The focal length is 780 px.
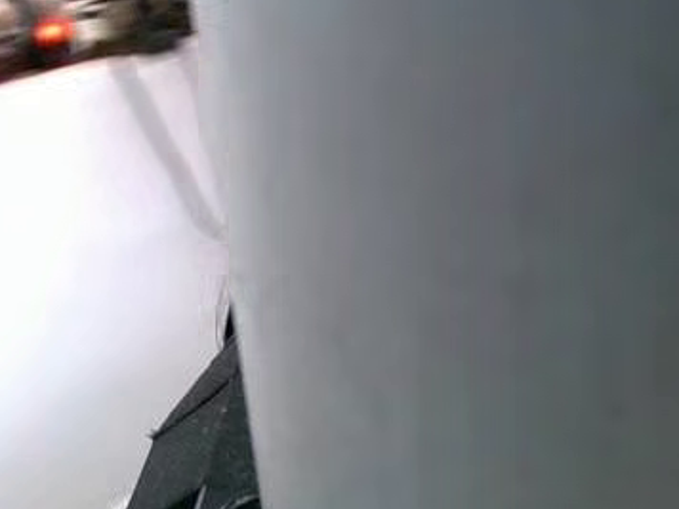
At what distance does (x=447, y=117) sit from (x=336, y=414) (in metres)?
0.025

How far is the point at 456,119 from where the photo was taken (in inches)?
1.85

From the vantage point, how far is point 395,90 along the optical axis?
0.156 ft

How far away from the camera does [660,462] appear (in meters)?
0.054

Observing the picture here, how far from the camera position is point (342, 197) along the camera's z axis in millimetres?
52

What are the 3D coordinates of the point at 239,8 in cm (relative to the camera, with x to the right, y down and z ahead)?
(-0.7, -1.7, 5.2)

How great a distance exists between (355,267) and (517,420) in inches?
0.61

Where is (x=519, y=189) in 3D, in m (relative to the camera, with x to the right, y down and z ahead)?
(0.011, -0.004, 0.048)

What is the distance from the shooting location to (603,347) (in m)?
0.050

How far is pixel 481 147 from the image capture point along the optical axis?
0.047 meters

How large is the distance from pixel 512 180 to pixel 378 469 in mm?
25

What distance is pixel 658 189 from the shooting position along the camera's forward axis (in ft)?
0.150

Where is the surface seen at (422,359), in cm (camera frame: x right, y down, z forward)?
(0.6, 0.7, 5.5)

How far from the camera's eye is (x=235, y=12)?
0.173ft

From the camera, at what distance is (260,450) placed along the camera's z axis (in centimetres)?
6.8

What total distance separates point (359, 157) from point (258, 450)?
30 millimetres

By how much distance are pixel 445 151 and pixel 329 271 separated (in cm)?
1.3
